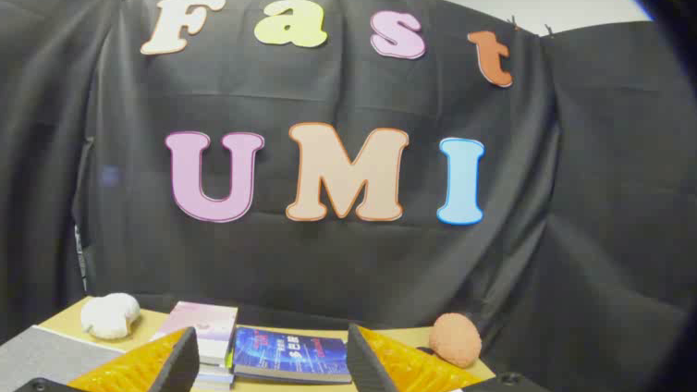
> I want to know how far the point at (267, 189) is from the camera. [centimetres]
89.4 cm or so.
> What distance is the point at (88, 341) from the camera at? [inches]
17.6 in or so.
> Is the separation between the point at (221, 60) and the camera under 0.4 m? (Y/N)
N.
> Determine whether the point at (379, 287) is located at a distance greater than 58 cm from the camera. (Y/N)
Y.
